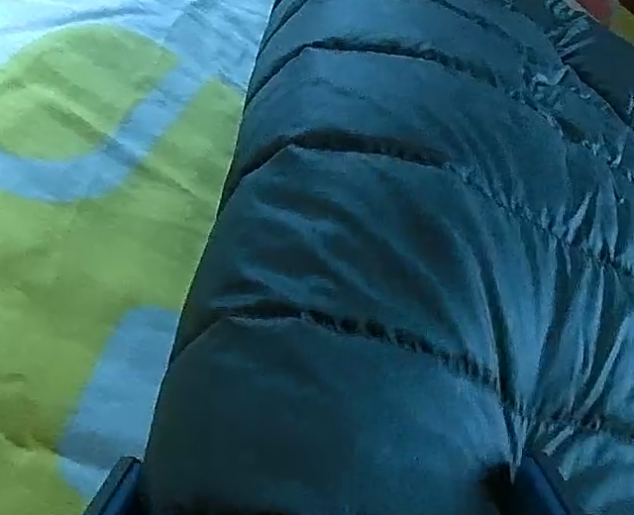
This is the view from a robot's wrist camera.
the dark quilted puffer jacket at (435, 287) depth from viewpoint (centimeters)	12.2
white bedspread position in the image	not in this picture
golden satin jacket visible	no
